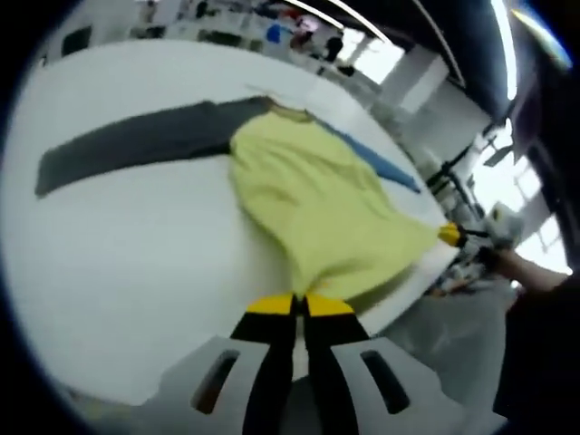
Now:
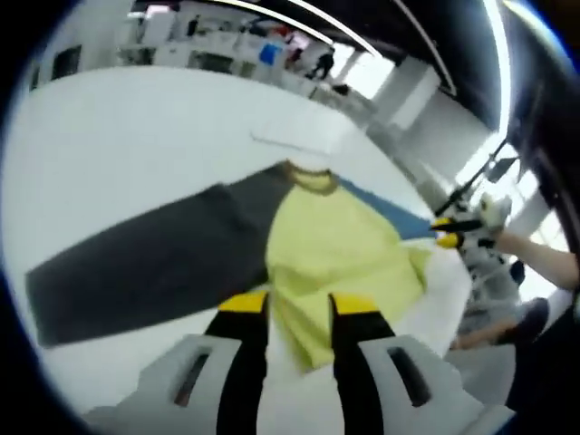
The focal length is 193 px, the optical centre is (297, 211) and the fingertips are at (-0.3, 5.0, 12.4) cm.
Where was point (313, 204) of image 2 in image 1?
[285, 125]
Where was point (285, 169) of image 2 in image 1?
[264, 101]
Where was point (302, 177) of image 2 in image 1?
[279, 109]
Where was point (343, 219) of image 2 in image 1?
[315, 143]
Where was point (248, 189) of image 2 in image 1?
[231, 108]
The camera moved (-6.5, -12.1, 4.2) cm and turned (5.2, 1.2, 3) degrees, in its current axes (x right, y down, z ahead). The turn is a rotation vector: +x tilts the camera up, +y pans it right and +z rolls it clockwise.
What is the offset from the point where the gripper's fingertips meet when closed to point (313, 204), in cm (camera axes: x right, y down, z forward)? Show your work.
Same point in image 1: (285, 125)
Lens distortion: too large to triangulate
Estimated depth ≈ 32.3 cm
Right of the camera = (x - centre x) × depth / focal length = (313 - 297) × 32.3 / 193 = 2.7 cm
Down from the camera = (y - centre y) × depth / focal length = (204 - 211) × 32.3 / 193 = -1.2 cm
From the fingertips = (right, down, depth) - fingertips = (2.7, -1.2, 32.3) - (-0.3, 5.0, 12.4) = (3.0, -6.2, 19.9) cm
Between the fingers? no
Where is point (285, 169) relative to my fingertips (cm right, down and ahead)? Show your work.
Same point in image 1: (264, 101)
Lens distortion: too large to triangulate
Estimated depth ≈ 33.2 cm
Right of the camera = (x - centre x) × depth / focal length = (285 - 297) × 33.2 / 193 = -2.1 cm
Down from the camera = (y - centre y) × depth / focal length = (169 - 211) × 33.2 / 193 = -7.2 cm
From the fingertips = (right, down, depth) - fingertips = (-2.1, -7.2, 33.2) - (-0.3, 5.0, 12.4) = (-1.8, -12.2, 20.8) cm
Between the fingers? no
